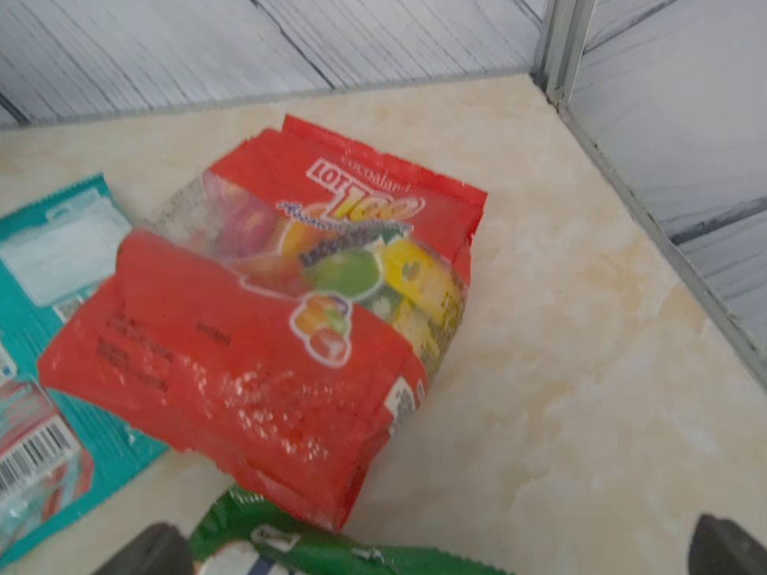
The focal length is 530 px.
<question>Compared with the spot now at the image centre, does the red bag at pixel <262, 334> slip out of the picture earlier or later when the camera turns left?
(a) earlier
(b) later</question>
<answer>(b)</answer>
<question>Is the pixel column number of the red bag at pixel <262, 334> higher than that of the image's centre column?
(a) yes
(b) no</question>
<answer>(b)</answer>
